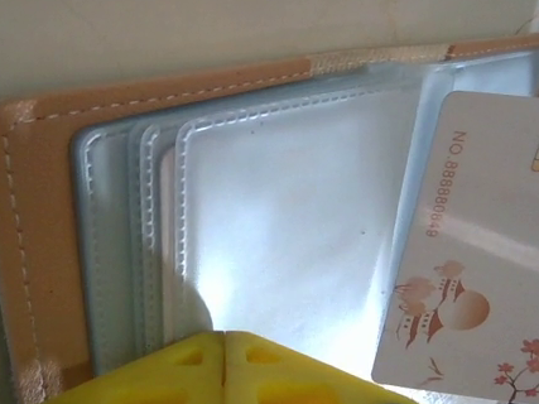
The left/right displacement of the white credit card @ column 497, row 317 relative to the tool tip is 7.0cm to the right.
Ignoring sideways offset, the white credit card is ahead of the fingertips along the approach axis by 2.9cm.
